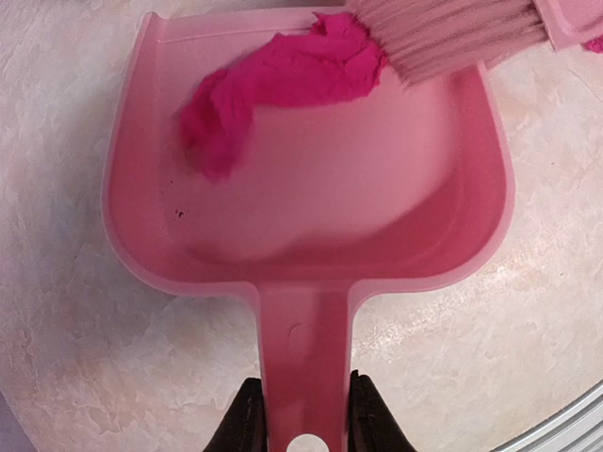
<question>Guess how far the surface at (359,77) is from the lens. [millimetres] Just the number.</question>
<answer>120</answer>
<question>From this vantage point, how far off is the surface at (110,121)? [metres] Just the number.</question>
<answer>0.190</answer>
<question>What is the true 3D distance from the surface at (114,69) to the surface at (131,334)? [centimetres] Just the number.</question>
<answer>18.3</answer>
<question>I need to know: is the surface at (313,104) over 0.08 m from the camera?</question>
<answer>yes</answer>
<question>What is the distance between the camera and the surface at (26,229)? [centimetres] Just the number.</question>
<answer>21.0</answer>
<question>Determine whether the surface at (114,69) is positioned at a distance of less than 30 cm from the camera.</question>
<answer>yes</answer>
